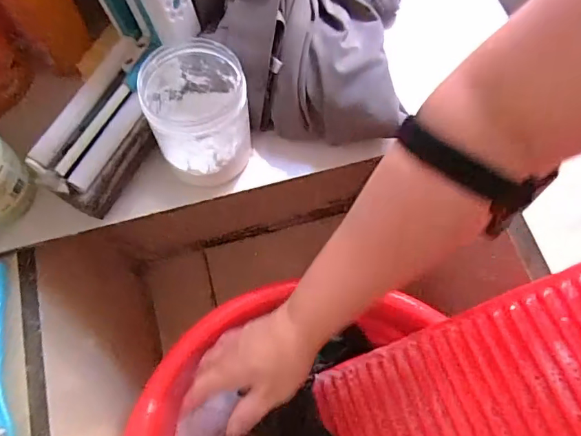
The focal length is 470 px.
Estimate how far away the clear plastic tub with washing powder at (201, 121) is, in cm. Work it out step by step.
Edge pixels: (198, 37), (198, 186)
Real size ~ 12.8 cm
Size in the image = 186 - 37 = 149 px
Distance = focal length * real size / size in the image = 470 * 12.8 / 149 = 40.4 cm
